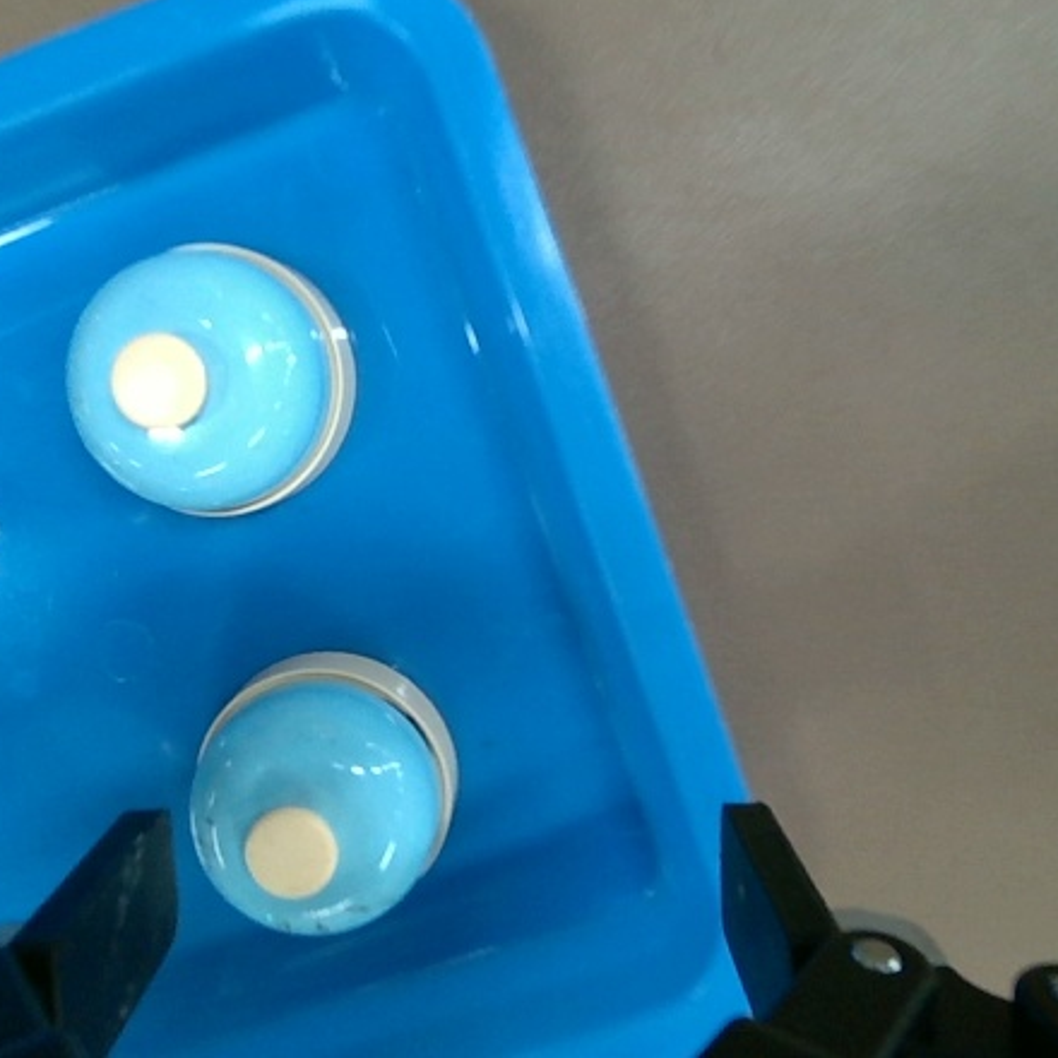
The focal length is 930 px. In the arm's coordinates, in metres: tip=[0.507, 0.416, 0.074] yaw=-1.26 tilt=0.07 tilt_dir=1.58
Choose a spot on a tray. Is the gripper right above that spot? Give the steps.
Tray: pixel (611, 602)
Going straight down, the gripper lands at: (484, 688)
Gap right in the image ≈ 0.031 m
Gap up in the image ≈ 0.029 m
Image right, in the arm's axes = (cos(yaw), sin(yaw)) = (cos(-1.26), sin(-1.26)) = (0.306, -0.952)
Image up, in the arm's axes = (-sin(yaw), cos(yaw)) = (0.952, 0.306)
Move = gap right × image right + gap up × image up = 0.031 × (0.306, -0.952) + 0.029 × (0.952, 0.306) = (0.037, -0.021) m
New position = tip + move = (0.507, 0.416) + (0.037, -0.021) = (0.544, 0.395) m
Distance to move = √(0.037² + (-0.021)²) = 0.043 m
Lined up (within 0.02 m)? 0.043 ≥ 0.02, so no
